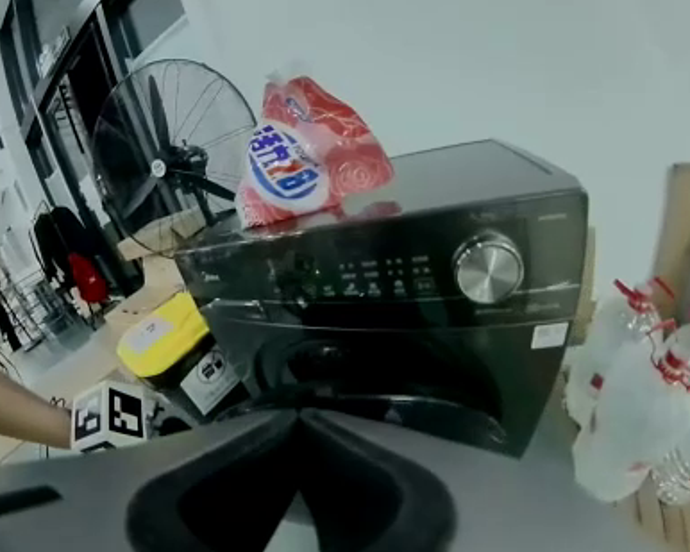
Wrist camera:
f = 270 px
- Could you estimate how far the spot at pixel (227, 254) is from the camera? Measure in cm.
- 36.4 centimeters.
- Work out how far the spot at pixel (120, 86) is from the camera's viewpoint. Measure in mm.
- 667 millimeters.
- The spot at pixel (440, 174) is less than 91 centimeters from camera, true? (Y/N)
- Y.
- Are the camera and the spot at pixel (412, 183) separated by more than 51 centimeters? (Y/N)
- N.
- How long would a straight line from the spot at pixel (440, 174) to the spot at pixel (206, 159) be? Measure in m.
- 0.954 meters.
